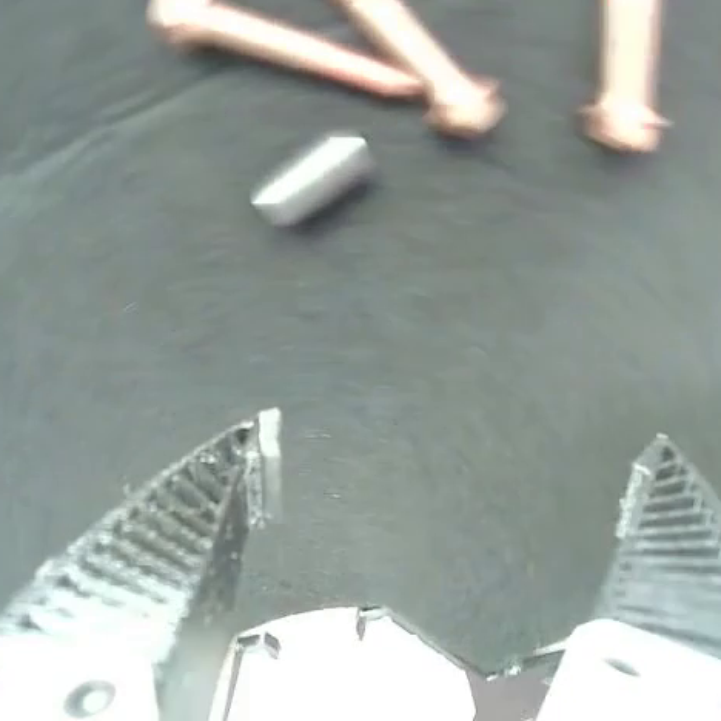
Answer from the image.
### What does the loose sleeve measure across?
~0.7 inches

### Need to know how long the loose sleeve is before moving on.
~1.6 inches

